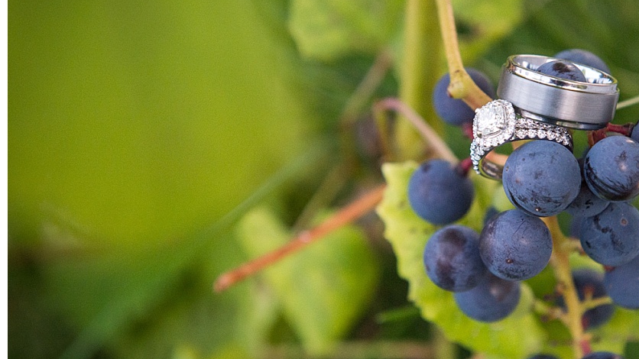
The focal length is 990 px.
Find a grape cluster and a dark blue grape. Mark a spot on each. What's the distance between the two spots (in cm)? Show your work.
Grape cluster: pixel (529, 247), depth ~ 18.5 cm
Dark blue grape: pixel (541, 178), depth ~ 17.9 cm
Difference in the image plane ~ 1.3 cm
Depth difference = 18.5 - 17.9 = 0.6 cm
Distance = sqrt(difference in the image plane**2 + depth difference**2) = sqrt(1.3**2 + 0.6**2) = 1.4 cm
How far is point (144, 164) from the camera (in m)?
0.260
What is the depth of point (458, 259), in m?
0.198
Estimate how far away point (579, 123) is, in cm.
18.7
